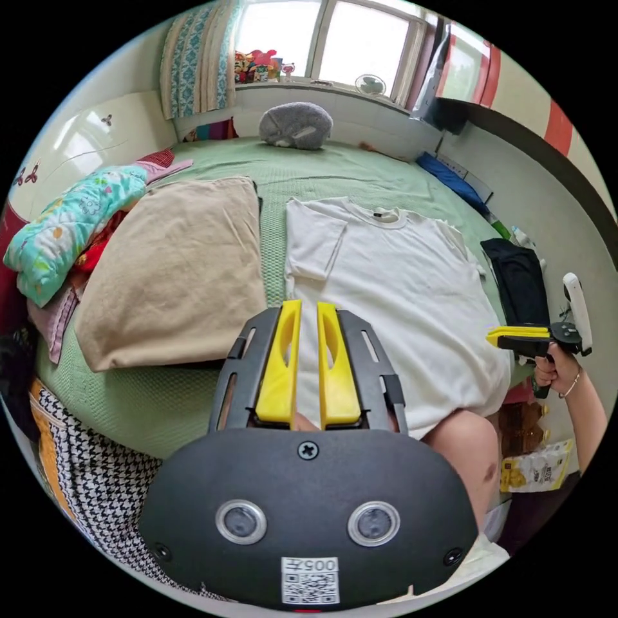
front-most of the point at [398, 398], the point at [221, 332]: the point at [398, 398]
closer to viewer the point at [311, 341] vs the point at [443, 228]: the point at [311, 341]
distance from camera to the point at [370, 261]: 0.35 m
straight-line distance the point at [311, 341] to the point at [360, 192]: 0.55 m
camera depth of the point at [427, 310]: 0.32 m
dist the point at [221, 332] to the point at [443, 228]: 0.63 m
the point at [360, 192] camera range: 0.53 m
